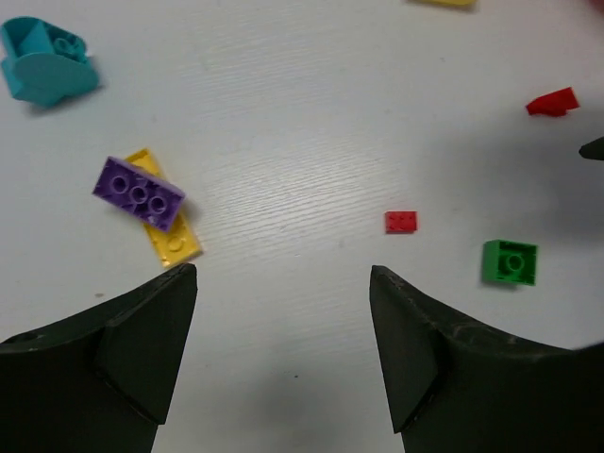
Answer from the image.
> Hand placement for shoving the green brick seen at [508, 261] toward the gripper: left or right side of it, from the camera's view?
Right.
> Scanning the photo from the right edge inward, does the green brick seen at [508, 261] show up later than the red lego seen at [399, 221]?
No.
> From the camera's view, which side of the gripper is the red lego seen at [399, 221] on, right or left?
Right.
